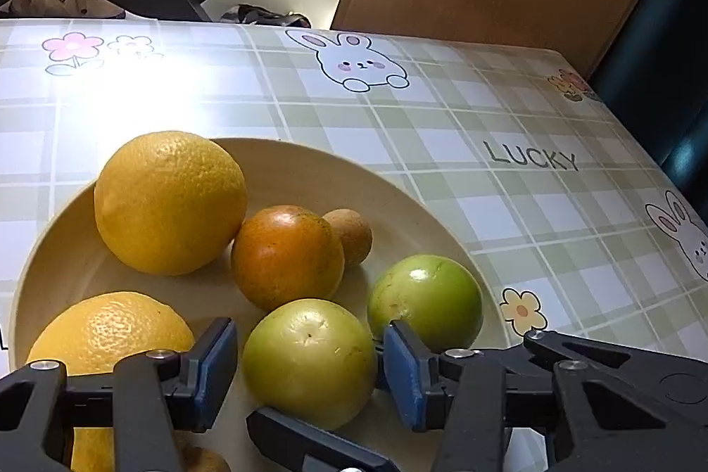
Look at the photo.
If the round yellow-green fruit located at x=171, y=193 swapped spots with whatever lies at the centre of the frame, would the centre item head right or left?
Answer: Left.
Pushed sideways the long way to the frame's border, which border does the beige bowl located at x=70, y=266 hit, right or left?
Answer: Right.
